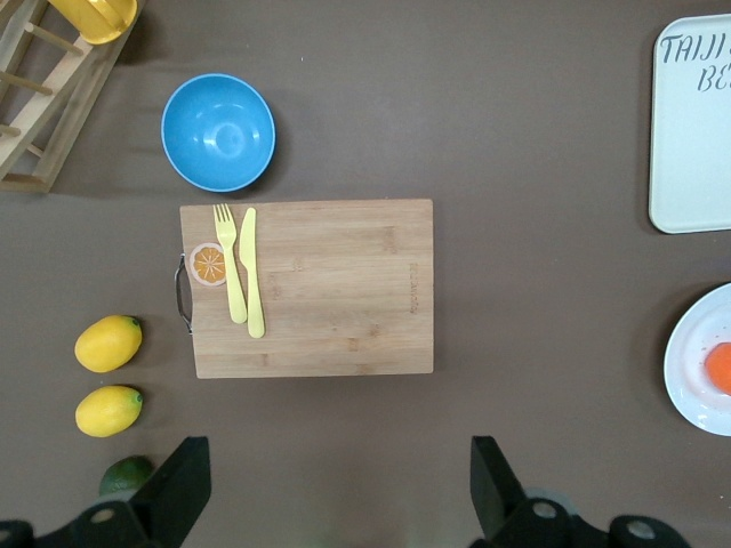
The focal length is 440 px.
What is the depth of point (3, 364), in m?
0.617
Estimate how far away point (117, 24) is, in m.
0.479
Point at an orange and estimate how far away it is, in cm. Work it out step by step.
Position in the image: (207, 257)
Endpoints: (207, 243), (207, 285)
Size in pixels = 285 − 243 = 42 px
Real size ≈ 5.6 cm
Distance from the camera = focal length × real size ÷ size in pixels = 440 × 5.6 ÷ 42 = 58.7 cm
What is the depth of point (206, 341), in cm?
60.4
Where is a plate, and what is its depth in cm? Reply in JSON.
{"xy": [704, 325], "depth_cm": 60.9}
